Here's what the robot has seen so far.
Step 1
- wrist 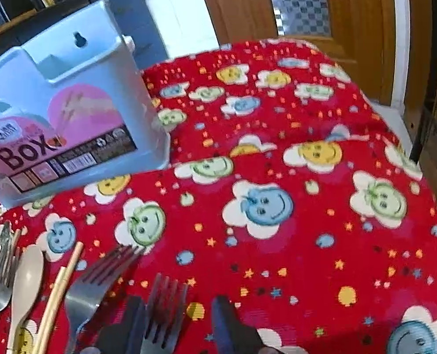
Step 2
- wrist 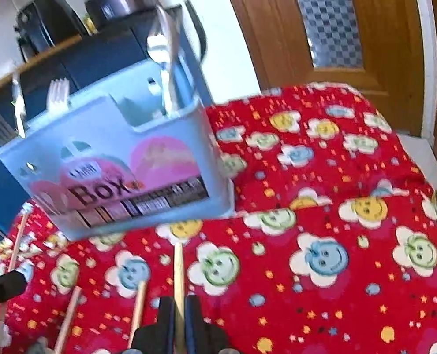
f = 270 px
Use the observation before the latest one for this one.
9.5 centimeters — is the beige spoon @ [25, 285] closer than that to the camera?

no

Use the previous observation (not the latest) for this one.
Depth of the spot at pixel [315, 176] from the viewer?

approx. 15.8 centimeters

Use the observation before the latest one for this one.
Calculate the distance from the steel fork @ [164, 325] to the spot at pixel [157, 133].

approx. 15.4 centimeters

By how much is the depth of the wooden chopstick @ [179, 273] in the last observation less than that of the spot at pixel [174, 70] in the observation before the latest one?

22.6 centimeters

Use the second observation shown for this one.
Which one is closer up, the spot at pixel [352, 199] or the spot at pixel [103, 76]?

the spot at pixel [352, 199]

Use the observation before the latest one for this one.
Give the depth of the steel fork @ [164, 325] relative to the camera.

approx. 11.0 centimeters

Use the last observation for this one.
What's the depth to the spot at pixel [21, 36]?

approx. 76.0 centimeters

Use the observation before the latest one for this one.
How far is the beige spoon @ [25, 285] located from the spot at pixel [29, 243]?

approx. 4.4 centimeters

